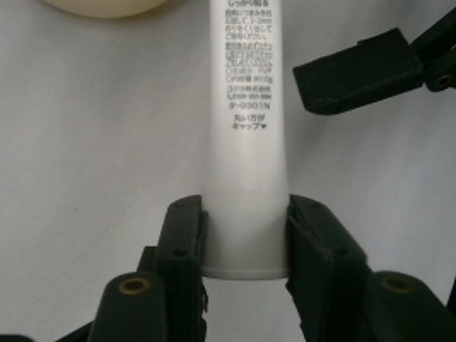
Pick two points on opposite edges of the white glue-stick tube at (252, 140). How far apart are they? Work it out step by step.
Actual size ~ 1.6 cm
Edges: (210, 140), (284, 140)
Size in the image = 284 - 210 = 74 px
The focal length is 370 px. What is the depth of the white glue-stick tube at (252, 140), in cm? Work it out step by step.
Distance = focal length * actual size / size in the image = 370 * 1.6 / 74 = 8.0 cm
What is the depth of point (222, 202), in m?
0.081
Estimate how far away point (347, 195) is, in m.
0.186
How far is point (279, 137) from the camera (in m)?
0.083
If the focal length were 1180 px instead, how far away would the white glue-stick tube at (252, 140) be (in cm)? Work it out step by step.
Distance = focal length * actual size / size in the image = 1180 * 1.6 / 74 = 25.5 cm
